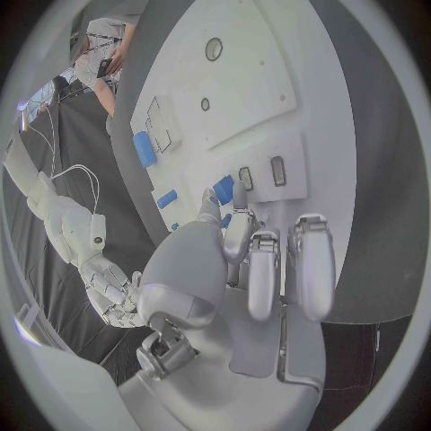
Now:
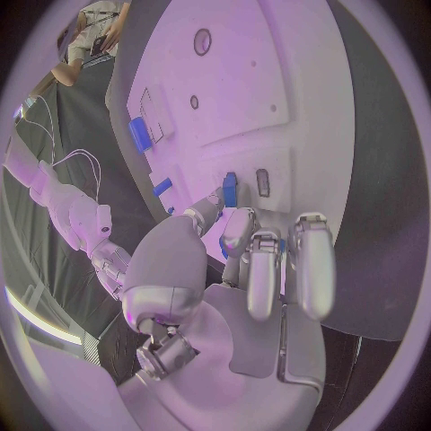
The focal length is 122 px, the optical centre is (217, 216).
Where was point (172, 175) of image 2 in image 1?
[178, 186]
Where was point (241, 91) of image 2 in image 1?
[251, 87]
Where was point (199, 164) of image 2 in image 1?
[208, 169]
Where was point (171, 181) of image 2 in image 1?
[176, 193]
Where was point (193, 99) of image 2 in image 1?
[204, 101]
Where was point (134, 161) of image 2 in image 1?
[134, 182]
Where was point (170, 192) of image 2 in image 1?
[174, 205]
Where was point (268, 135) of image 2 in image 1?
[278, 124]
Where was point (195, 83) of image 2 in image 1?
[206, 87]
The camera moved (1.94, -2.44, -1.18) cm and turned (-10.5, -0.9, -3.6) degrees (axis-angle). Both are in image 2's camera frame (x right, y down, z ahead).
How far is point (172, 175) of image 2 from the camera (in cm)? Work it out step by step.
Match in image 1: (178, 186)
Lens distortion: too large to triangulate
Depth by eye ≈ 21.2 cm
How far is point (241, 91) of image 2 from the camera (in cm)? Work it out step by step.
Match in image 1: (251, 87)
Lens distortion: too large to triangulate
Depth by eye ≈ 7.7 cm
